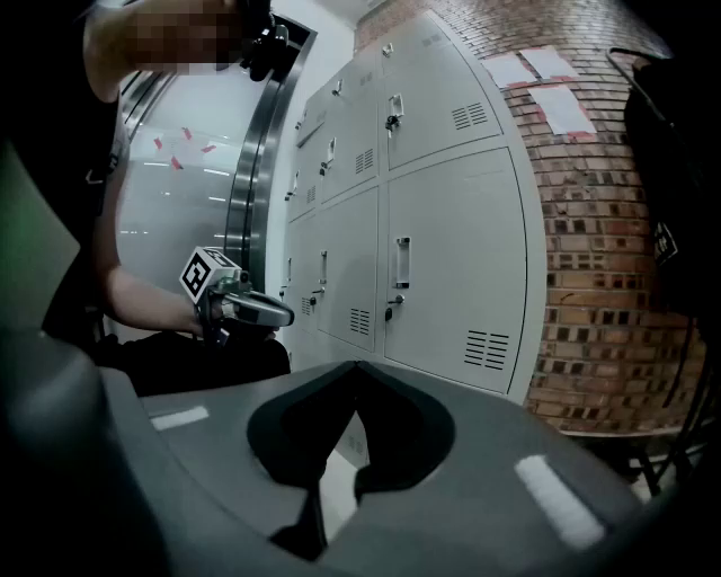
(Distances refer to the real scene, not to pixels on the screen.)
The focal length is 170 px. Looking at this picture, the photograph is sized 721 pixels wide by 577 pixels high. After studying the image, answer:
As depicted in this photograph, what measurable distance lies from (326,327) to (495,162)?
60.2cm

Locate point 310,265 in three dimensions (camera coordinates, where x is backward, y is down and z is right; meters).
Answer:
(-0.624, -0.076, -0.191)

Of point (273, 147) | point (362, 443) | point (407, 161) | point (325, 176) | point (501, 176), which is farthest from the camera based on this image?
point (273, 147)

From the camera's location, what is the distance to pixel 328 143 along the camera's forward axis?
56.2 cm

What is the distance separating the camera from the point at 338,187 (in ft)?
1.665

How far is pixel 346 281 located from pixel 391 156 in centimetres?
35.2

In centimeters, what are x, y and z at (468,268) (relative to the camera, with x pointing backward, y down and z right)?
(-26.4, -2.9, 18.4)

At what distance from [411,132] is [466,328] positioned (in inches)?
17.79

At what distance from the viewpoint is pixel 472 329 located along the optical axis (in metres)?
0.258

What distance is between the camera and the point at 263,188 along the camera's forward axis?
0.794 metres

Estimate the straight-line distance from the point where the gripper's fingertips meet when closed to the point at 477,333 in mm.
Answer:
253

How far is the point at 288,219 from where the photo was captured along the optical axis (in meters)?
0.784

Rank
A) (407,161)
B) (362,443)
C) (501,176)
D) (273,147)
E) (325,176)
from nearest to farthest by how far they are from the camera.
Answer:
(501,176) → (407,161) → (362,443) → (325,176) → (273,147)

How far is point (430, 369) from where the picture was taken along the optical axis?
30.7 cm

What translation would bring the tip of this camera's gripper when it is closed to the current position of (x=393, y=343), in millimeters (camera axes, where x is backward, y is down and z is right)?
(-261, 76, 80)

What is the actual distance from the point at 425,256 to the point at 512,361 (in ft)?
0.796

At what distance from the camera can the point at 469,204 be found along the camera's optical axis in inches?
10.04

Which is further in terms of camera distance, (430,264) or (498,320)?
(430,264)

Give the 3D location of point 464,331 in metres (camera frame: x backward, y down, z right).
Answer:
(-0.267, 0.081, 0.182)

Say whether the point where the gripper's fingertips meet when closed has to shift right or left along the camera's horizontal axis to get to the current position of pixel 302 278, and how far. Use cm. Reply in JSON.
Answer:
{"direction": "left", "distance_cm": 23.0}

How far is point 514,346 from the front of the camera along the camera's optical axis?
0.210 meters

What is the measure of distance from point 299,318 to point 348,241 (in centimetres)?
41.6

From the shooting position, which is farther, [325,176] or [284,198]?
[284,198]

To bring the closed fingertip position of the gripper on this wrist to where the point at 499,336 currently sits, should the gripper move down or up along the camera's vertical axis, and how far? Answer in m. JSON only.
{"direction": "down", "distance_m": 0.030}

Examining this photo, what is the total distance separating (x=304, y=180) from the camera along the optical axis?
0.685m

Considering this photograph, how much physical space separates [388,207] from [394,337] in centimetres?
29.8
